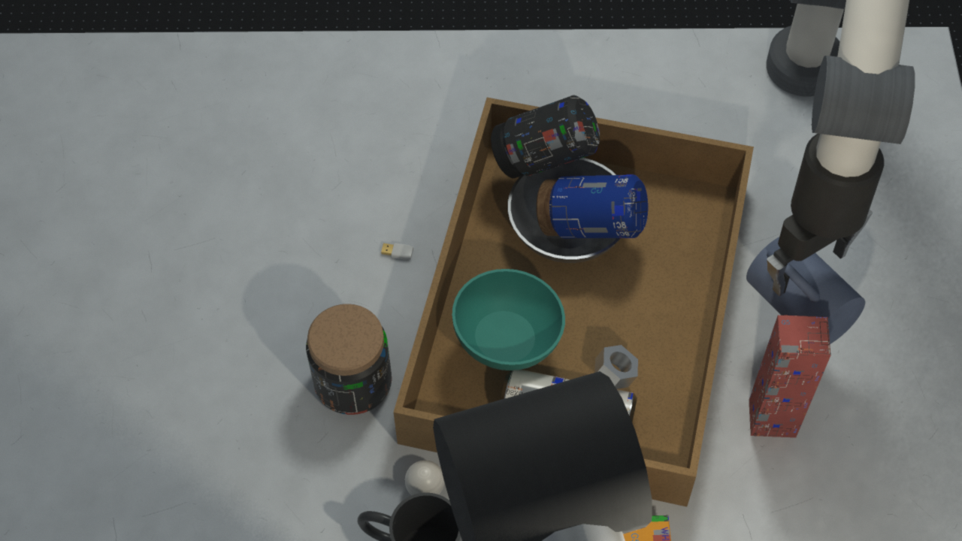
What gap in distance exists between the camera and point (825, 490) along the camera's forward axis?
1482 millimetres

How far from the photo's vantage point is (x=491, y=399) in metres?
1.533

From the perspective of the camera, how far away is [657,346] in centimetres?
156.5

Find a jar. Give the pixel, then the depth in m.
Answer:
(592, 207), 1.539 m

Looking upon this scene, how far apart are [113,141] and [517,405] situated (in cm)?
97.8

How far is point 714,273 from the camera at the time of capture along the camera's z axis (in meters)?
1.611

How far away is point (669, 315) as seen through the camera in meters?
1.584

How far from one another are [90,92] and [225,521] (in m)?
0.578

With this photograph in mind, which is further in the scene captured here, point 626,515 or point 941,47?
point 941,47

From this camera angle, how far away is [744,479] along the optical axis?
1.488 metres

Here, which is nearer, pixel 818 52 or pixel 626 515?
pixel 626 515

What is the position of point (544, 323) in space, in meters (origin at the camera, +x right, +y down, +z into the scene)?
(0.066, 0.055, 1.534)

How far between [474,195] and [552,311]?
0.644 ft

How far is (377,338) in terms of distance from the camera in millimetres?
1459

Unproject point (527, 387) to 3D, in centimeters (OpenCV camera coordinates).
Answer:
(4.6, 11.7, 148.1)

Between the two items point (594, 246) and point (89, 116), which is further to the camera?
point (89, 116)

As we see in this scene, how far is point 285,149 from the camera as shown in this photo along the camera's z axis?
67.09 inches

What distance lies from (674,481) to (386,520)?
0.923ft
